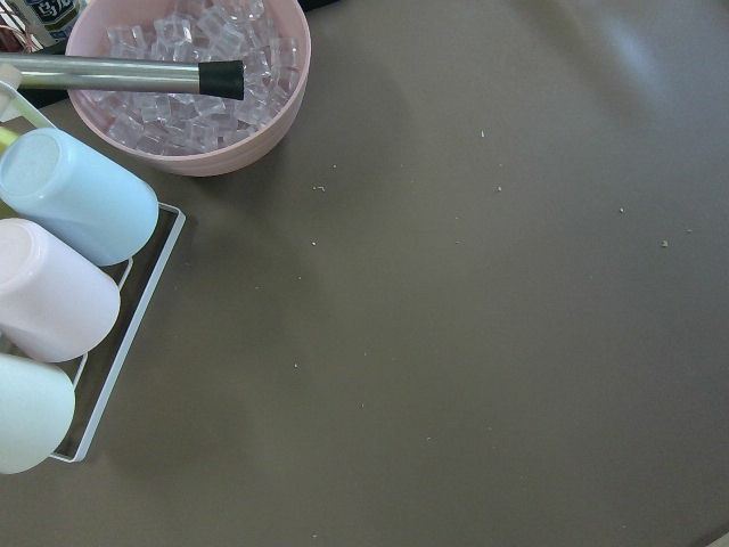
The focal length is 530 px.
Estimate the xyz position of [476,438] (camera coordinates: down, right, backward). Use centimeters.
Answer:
(13.3, 9.2, -43.6)

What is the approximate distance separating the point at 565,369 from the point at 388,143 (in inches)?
10.31

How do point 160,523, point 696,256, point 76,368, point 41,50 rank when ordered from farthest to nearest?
point 41,50, point 696,256, point 76,368, point 160,523

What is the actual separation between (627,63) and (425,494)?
46.0 centimetres

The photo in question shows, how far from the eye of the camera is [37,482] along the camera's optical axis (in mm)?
427

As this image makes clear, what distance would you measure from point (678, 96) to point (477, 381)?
352 mm

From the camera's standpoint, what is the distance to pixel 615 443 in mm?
435

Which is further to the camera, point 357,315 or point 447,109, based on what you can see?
point 447,109

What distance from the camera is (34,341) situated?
34.2 cm

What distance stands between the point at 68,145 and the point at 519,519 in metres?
0.423

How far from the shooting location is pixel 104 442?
17.16 inches

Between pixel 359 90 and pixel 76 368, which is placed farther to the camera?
pixel 359 90

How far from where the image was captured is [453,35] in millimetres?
544

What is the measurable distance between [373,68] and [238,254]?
232 mm

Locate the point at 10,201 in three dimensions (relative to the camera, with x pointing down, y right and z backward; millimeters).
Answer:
(-47, -220, -328)

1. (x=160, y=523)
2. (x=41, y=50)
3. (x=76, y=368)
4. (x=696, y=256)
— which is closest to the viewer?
(x=160, y=523)

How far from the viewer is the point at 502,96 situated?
524 millimetres

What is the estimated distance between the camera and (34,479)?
0.428 meters

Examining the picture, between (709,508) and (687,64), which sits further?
(687,64)

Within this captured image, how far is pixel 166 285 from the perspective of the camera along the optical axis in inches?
18.60

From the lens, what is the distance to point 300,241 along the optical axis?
1.587ft

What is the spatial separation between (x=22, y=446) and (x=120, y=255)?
13.7 centimetres

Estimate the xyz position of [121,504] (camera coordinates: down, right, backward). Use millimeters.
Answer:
(182, -195, -423)
